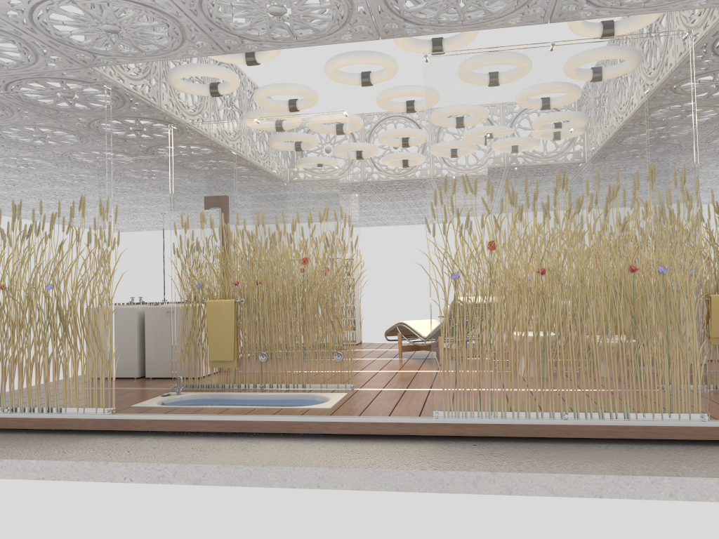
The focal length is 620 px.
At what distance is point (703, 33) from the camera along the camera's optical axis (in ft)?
15.8

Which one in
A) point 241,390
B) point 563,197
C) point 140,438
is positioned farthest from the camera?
point 241,390

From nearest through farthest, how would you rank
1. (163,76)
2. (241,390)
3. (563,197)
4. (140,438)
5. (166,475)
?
(166,475), (563,197), (140,438), (241,390), (163,76)

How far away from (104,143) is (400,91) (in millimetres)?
3158

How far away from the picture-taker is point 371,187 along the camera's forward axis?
37.4 ft

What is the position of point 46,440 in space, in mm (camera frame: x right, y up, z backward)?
(-2386, -1304, -4750)

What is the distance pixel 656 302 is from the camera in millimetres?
4148

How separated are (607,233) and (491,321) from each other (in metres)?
0.98

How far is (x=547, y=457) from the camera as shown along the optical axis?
394 centimetres

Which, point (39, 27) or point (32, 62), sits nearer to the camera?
point (39, 27)

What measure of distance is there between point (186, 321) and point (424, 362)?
10.1 feet

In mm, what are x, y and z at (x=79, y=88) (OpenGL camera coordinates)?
(-2225, 1443, -4951)

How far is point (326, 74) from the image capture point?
237 inches

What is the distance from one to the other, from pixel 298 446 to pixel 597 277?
2.36 metres

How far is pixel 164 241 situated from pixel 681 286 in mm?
5593

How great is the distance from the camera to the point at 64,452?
14.3 feet

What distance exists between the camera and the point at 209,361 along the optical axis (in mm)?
5957

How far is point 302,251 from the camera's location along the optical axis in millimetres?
5879

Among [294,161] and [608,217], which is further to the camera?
[294,161]

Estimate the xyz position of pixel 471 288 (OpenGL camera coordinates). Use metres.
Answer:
(0.79, -0.13, -4.37)

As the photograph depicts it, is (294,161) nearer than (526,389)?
No

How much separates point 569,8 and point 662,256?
70.6 inches

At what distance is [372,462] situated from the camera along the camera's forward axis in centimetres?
391
